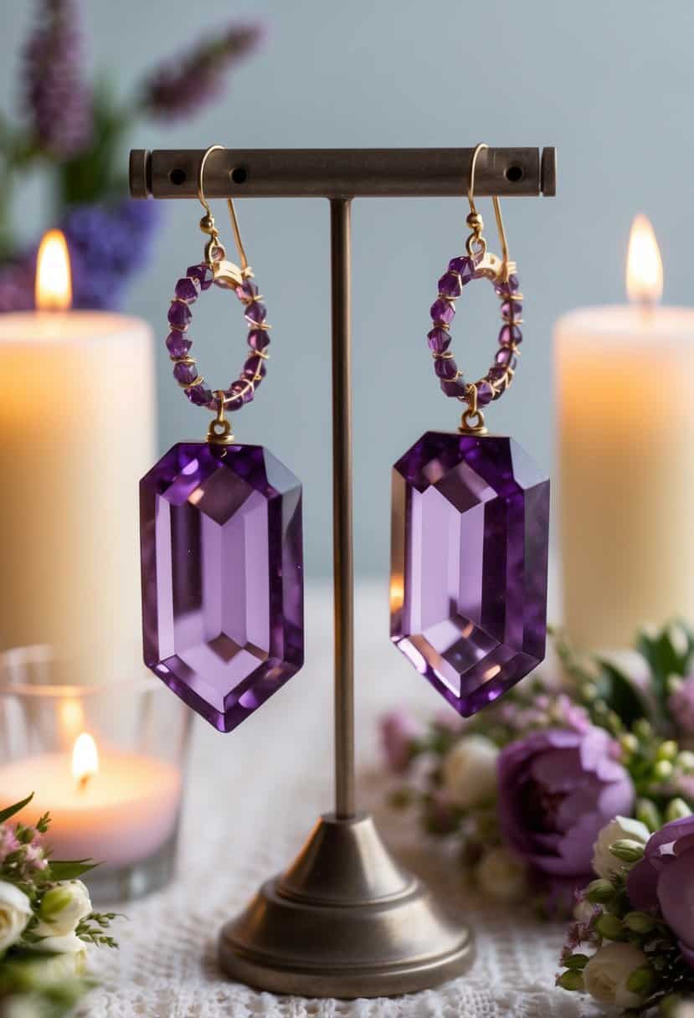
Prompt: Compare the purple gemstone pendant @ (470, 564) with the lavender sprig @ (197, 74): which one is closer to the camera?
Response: Between the purple gemstone pendant @ (470, 564) and the lavender sprig @ (197, 74), the lens is nearest to the purple gemstone pendant.

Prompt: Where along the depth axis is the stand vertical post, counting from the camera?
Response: The z-distance from the camera to the stand vertical post is 0.374 metres.

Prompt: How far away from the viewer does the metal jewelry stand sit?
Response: In camera coordinates, the metal jewelry stand has a depth of 0.385 metres.

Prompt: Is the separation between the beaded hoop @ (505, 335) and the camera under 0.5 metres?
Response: Yes

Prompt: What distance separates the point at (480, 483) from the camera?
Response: In camera coordinates, the point at (480, 483) has a depth of 0.357 metres.

